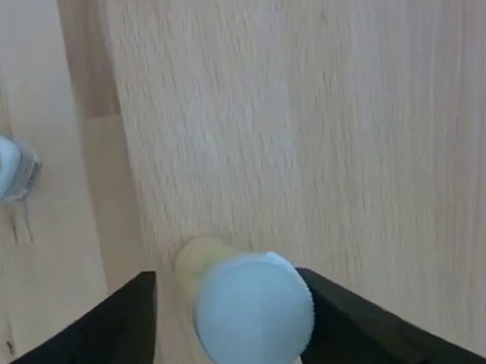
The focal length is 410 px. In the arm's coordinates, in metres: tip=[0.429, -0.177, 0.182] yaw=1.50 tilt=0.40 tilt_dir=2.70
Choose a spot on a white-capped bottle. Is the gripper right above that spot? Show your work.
White-capped bottle: pixel (252, 313)
Spot straight below the gripper: (225, 288)
Gap right in the picture ≈ -0.001 m
Gap up in the picture ≈ -0.001 m
Picture right, in the arm's axes = (cos(yaw), sin(yaw)) = (cos(1.50), sin(1.50)) = (0.071, 0.997)
Picture up, in the arm's axes = (-sin(yaw), cos(yaw)) = (-0.997, 0.071)
Move = gap right * picture right + gap up * picture up = -0.001 * (0.071, 0.997) + (-0.001) * (-0.997, 0.071) = (0.001, -0.001) m
Target = tip + move = (0.429, -0.177) + (0.001, -0.001) = (0.430, -0.178) m
Distance to move = sqrt(0.001^2 + (-0.001)^2) = 0.001 m
Lined up (within 0.02 m)? 0.001 < 0.02, so yes
